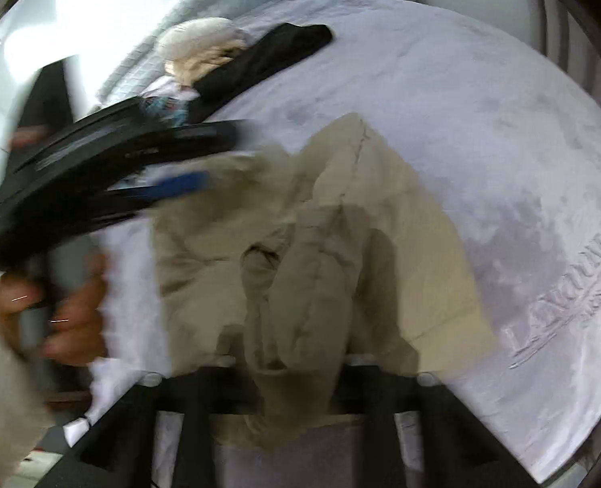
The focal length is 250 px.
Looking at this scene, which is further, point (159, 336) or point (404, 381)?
point (159, 336)

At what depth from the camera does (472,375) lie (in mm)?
145

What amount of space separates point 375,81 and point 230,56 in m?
0.76

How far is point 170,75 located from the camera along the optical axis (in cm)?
99.6

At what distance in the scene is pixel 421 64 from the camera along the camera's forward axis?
34.1 centimetres

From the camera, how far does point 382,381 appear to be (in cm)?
7.0

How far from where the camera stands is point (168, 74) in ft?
3.38

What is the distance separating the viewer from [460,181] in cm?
23.4

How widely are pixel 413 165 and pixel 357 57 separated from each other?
361 mm

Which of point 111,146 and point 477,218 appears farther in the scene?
point 477,218

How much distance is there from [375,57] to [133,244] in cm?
70.1

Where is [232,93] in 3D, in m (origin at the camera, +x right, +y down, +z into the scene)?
(-0.178, -0.410, 0.563)

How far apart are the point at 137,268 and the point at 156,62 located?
4.730ft

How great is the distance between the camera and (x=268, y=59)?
21.30 inches

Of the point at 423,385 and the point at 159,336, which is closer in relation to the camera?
the point at 423,385

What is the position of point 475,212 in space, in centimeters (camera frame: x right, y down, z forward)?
(18.7, -3.5, 21.4)

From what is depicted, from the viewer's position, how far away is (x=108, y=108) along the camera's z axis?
0.08m

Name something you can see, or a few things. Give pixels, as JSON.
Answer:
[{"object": "beige garment", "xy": [394, 218]}]
